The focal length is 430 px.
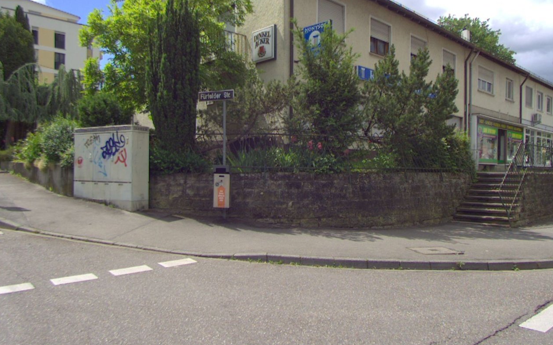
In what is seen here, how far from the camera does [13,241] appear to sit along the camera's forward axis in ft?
21.6

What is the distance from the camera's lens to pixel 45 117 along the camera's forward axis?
19.4 m

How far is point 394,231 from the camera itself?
942cm

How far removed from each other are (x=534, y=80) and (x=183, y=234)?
3110 cm

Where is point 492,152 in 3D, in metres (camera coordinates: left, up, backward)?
(-12.27, 1.08, -25.13)

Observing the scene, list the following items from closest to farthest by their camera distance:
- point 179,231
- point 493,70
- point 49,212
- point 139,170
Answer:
point 179,231 < point 49,212 < point 139,170 < point 493,70

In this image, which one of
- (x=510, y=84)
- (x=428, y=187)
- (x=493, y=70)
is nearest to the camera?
(x=428, y=187)

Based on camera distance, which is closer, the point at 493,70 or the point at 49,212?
the point at 49,212

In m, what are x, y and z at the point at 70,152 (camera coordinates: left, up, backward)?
(5.21, 0.49, -10.76)

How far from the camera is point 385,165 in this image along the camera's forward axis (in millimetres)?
10807

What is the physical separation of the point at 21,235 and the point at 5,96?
1388 cm

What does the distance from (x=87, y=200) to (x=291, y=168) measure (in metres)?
4.81

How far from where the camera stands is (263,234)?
804 centimetres

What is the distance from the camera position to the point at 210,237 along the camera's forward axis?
761 centimetres

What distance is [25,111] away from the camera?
1913cm

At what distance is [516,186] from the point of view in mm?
12959

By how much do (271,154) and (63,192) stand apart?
17.4 feet

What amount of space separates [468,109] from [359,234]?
55.1 feet

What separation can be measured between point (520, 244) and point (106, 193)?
28.6ft

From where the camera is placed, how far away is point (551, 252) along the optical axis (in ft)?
25.9

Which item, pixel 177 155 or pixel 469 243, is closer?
pixel 469 243

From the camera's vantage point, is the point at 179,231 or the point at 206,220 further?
the point at 206,220

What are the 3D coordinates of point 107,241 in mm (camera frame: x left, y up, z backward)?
(2762, -1091, -6969)
